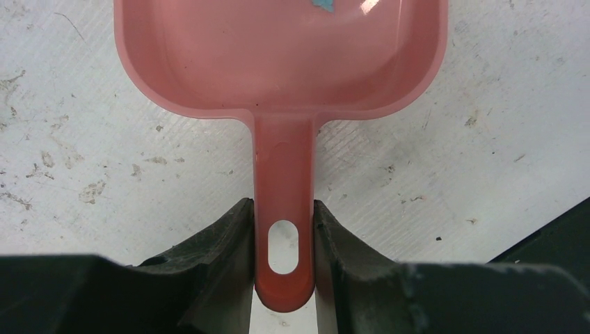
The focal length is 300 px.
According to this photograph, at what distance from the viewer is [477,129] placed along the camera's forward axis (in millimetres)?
182

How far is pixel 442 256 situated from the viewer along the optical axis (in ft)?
0.70

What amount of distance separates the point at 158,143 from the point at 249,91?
67 millimetres

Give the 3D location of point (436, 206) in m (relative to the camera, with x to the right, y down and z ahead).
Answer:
(0.096, 0.024, 0.200)

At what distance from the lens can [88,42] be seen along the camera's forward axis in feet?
0.54

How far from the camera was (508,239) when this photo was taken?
0.21m

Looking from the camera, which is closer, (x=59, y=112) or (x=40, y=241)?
(x=59, y=112)

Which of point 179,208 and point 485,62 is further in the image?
point 179,208

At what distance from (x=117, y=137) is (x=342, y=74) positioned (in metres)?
0.14

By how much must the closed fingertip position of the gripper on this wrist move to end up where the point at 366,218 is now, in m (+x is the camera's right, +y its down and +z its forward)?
(0.054, 0.015, 0.053)

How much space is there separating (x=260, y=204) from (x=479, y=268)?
0.10 m

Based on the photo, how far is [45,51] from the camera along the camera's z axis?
16.6cm

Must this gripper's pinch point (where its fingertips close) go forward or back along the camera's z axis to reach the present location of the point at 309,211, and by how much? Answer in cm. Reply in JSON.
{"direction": "back", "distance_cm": 2.4}

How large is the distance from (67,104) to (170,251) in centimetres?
15.0

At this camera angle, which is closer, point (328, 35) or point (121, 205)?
point (328, 35)

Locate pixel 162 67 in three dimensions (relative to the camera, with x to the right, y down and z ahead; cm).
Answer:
(-6.5, -5.1, 14.8)

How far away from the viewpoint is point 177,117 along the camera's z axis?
0.18m

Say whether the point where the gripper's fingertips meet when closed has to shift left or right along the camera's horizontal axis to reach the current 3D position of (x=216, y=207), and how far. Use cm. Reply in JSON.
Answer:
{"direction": "left", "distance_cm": 4.6}

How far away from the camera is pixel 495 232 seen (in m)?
0.21

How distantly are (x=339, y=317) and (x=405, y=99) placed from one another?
0.301 feet

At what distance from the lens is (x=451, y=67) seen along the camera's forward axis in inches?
6.69

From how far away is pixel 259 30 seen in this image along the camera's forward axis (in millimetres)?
157

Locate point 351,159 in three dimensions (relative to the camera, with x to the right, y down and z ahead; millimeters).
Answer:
(37, -7, 189)

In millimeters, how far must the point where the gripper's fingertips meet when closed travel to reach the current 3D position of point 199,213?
78

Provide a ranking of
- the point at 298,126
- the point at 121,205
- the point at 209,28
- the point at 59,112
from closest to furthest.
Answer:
the point at 298,126 → the point at 209,28 → the point at 59,112 → the point at 121,205

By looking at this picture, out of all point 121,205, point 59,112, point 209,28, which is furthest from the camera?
point 121,205

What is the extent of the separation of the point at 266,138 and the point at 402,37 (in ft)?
0.31
